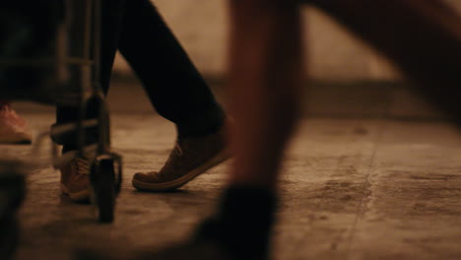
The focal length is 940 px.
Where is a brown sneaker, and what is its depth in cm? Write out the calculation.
Pixel: (185, 162)
Endpoints: (137, 188), (225, 141)
Size in pixels = √((225 − 137)² + (188 − 141)²) = 100 px
Physical size ≈ 26.3 cm
Distance from the camera = focal length × physical size / size in pixels = 940 × 26.3 / 100 = 247.2 cm
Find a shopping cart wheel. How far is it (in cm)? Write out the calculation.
Pixel: (103, 187)
Endpoints: (102, 156), (104, 222)
Size in pixels = √((104 − 102)² + (222 − 156)²) = 66 px
Physical size ≈ 15.0 cm
Distance from the camera = focal length × physical size / size in pixels = 940 × 15.0 / 66 = 213.6 cm
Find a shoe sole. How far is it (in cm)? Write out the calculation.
Pixel: (183, 178)
Endpoints: (139, 189), (230, 157)
Size in pixels = √((230 − 139)² + (189 − 157)²) = 96 px
Physical size ≈ 25.4 cm
Distance from the camera = focal length × physical size / size in pixels = 940 × 25.4 / 96 = 248.7 cm
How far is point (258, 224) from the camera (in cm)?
170.4
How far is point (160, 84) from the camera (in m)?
2.441
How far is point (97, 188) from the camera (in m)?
2.145
